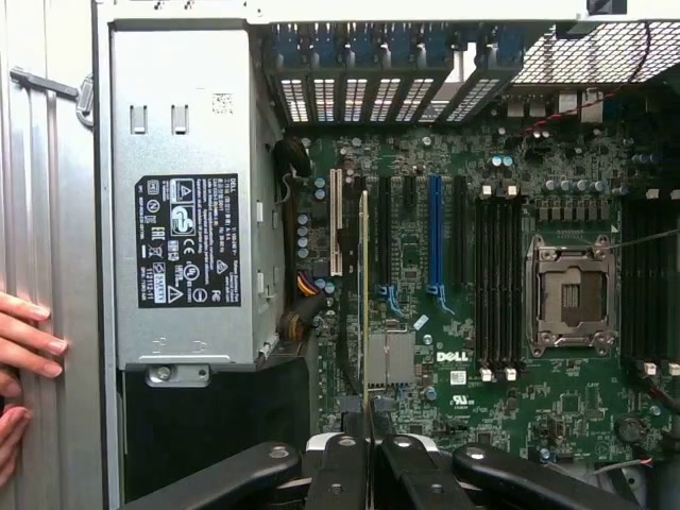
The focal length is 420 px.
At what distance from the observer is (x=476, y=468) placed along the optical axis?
3.39 inches

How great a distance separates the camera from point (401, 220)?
34.9 cm

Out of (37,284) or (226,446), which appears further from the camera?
(37,284)

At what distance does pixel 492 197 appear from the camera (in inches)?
13.42

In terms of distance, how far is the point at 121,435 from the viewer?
0.670 feet

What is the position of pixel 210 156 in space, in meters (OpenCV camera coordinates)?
(-0.062, -0.050, 0.202)

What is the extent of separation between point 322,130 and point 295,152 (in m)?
0.08

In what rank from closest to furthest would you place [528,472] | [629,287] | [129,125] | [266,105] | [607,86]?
[528,472]
[129,125]
[266,105]
[607,86]
[629,287]

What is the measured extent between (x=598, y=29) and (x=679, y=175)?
0.19 m

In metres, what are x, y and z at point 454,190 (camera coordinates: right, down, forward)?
(0.096, -0.058, 0.347)

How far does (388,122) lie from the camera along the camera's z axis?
1.107 feet

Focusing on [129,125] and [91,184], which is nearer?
[129,125]

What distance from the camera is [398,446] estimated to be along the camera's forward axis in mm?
100

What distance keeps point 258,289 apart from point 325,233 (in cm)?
13.2

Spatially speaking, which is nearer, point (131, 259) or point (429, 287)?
point (131, 259)

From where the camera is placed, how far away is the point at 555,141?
34.9 cm

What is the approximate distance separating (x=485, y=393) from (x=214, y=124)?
298 mm

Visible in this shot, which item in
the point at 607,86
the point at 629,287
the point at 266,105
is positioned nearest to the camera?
the point at 266,105

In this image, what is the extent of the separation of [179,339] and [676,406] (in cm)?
35.2

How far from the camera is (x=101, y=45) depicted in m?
0.20

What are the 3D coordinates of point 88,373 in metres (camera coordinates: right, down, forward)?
(-0.223, 0.101, 0.369)

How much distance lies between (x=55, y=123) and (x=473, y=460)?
1.379 feet

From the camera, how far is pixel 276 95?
0.896 feet
